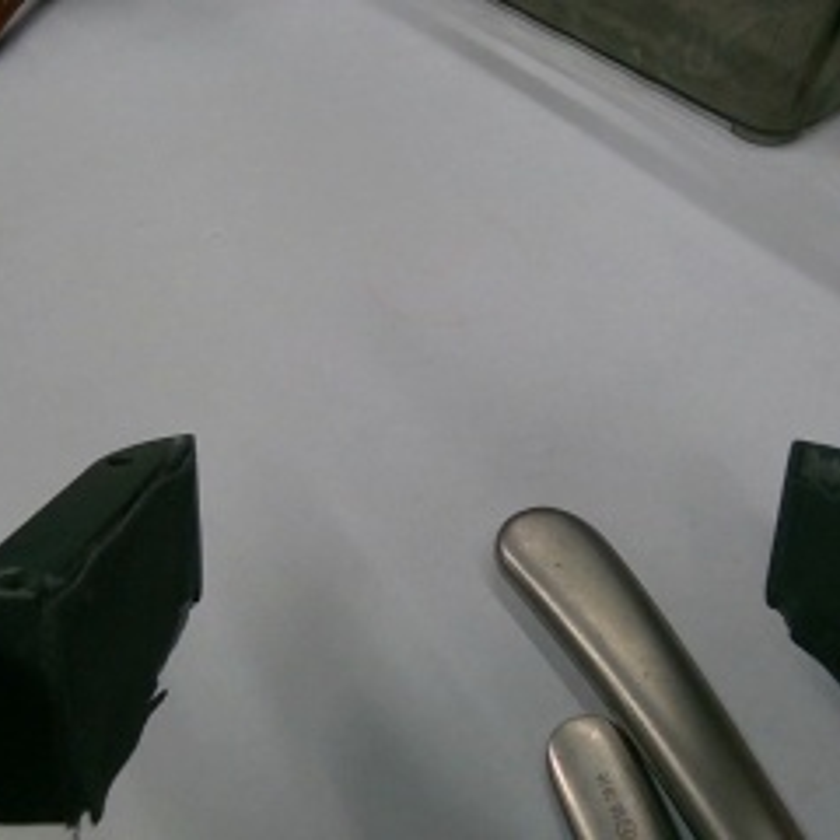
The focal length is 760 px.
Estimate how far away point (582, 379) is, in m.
0.16
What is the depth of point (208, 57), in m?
0.25
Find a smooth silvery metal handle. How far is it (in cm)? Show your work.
Position in the image: (565, 568)
Opposite edges: (609, 710), (686, 654)
Span in the image = √((686 − 609)² + (710 − 654)²) = 95 px
Real span ≈ 1.5 cm
Depth = focal length × real span ÷ span in the image = 760 × 1.5 ÷ 95 = 12.0 cm
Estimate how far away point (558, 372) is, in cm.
15.8
